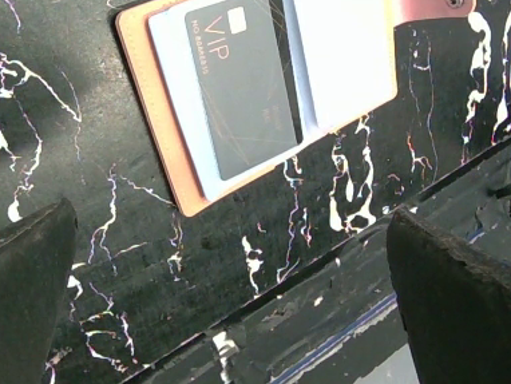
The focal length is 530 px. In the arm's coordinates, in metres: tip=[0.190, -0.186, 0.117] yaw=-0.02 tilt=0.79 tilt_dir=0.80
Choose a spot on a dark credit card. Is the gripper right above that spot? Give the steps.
Dark credit card: pixel (240, 43)
Spot straight below the gripper: (99, 128)
Offset right in the picture ~ 0.067 m
Offset up in the picture ~ 0.032 m
Picture right, in the arm's axes = (cos(yaw), sin(yaw)) = (cos(-0.02), sin(-0.02)) = (1.000, -0.020)
Picture up, in the arm's axes = (-sin(yaw), cos(yaw)) = (0.020, 1.000)
Move = offset right * picture right + offset up * picture up = 0.067 * (1.000, -0.020) + 0.032 * (0.020, 1.000) = (0.068, 0.031) m
New position = tip + move = (0.190, -0.186) + (0.068, 0.031) = (0.258, -0.155) m
Length of the move = sqrt(0.068**2 + 0.031**2) = 0.075 m
Lined up (within 0.02 m)? 0.075 >= 0.02, so no
